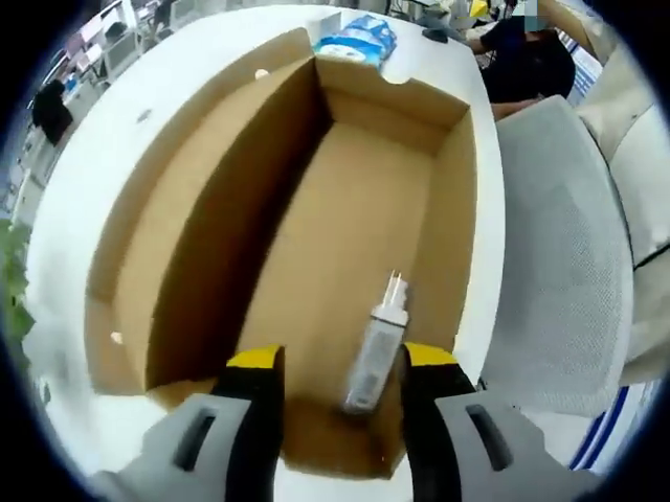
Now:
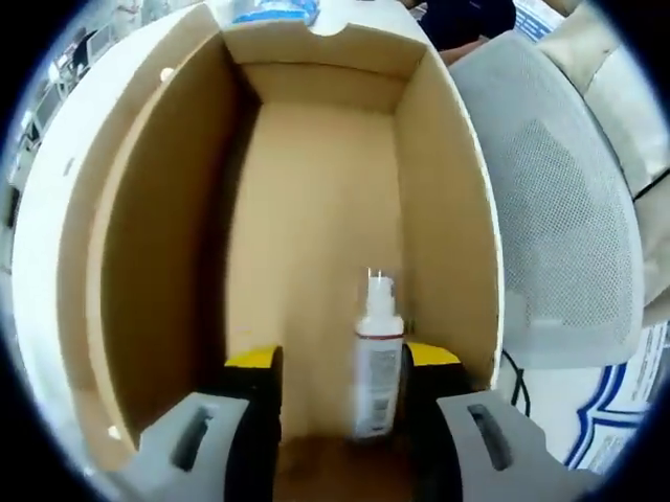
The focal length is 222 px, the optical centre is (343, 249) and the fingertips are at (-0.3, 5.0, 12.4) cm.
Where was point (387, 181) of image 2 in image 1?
[416, 214]
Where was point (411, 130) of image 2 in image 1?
[442, 174]
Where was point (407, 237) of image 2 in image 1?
[420, 259]
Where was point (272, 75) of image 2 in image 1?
[346, 102]
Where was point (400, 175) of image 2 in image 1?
[427, 211]
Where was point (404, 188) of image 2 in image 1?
[427, 220]
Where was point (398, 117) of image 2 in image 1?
[437, 161]
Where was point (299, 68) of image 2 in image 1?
[368, 102]
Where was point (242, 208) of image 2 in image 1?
[291, 214]
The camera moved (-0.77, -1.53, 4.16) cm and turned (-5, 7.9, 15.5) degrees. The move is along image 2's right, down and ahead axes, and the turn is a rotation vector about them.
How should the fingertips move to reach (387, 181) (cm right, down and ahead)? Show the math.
Match in image 1: (416, 214)
Lens distortion: too large to triangulate
Depth by eye ~ 16.9 cm
Right of the camera ~ 3.6 cm
Down from the camera ~ -5.4 cm
From the fingertips = (right, down, depth) - fingertips = (3.6, -5.4, 16.9) - (-0.3, 5.0, 12.4) = (3.9, -10.4, 4.5) cm
If I closed now, would that point be between the fingertips? no
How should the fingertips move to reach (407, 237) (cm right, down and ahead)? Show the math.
Match in image 1: (420, 259)
Lens distortion: too large to triangulate
Depth by eye ~ 15.3 cm
Right of the camera ~ 4.6 cm
Down from the camera ~ -0.8 cm
From the fingertips = (right, down, depth) - fingertips = (4.6, -0.8, 15.3) - (-0.3, 5.0, 12.4) = (4.9, -5.8, 2.9) cm
If I closed now, would that point be between the fingertips? no
